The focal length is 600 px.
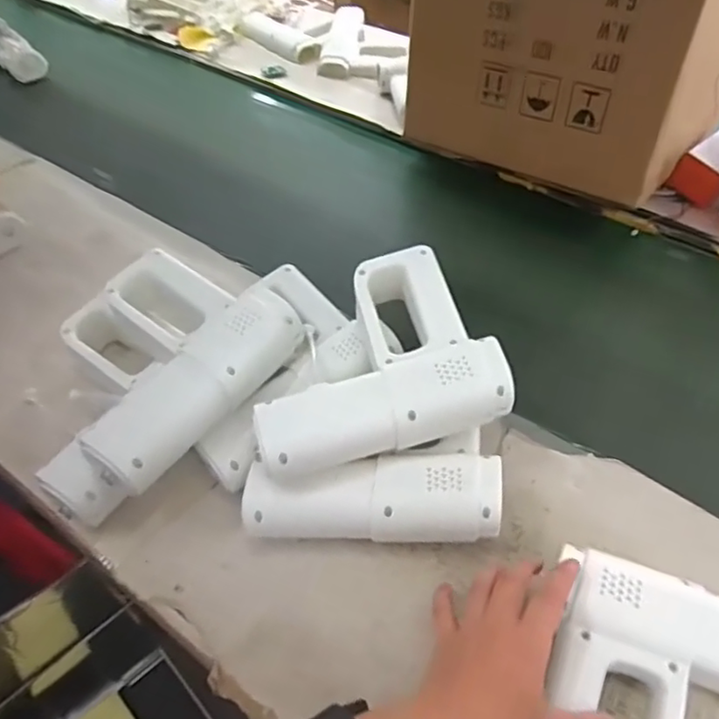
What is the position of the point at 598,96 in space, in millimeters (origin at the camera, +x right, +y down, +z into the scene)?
(290, -318, 728)

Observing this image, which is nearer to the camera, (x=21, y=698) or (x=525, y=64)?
(x=525, y=64)

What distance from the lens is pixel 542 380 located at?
2.328 feet

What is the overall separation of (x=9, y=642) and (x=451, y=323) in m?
0.753

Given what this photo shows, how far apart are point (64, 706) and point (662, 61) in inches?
51.17

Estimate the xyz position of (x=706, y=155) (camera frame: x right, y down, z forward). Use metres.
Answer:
(0.501, -0.295, 0.858)

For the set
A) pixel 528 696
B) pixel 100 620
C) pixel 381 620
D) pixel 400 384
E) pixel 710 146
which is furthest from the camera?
pixel 100 620

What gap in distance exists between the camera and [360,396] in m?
0.485

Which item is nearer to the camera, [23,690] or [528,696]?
[528,696]

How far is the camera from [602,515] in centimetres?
51.7

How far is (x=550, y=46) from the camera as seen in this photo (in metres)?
0.736

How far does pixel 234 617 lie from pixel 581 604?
261 millimetres

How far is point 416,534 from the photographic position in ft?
1.564

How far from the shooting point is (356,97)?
1153 mm

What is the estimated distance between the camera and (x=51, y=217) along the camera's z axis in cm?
83.8

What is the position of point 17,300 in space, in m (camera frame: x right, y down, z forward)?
(-0.421, -0.072, 0.767)

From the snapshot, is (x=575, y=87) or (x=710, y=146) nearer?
(x=575, y=87)

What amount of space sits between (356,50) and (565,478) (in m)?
0.981

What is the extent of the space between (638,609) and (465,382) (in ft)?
0.672

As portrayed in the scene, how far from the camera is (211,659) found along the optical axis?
455mm

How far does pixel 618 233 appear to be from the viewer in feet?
2.734

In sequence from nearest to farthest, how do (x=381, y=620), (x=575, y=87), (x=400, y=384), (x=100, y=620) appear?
(x=381, y=620) → (x=400, y=384) → (x=575, y=87) → (x=100, y=620)

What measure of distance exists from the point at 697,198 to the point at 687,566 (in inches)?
22.94
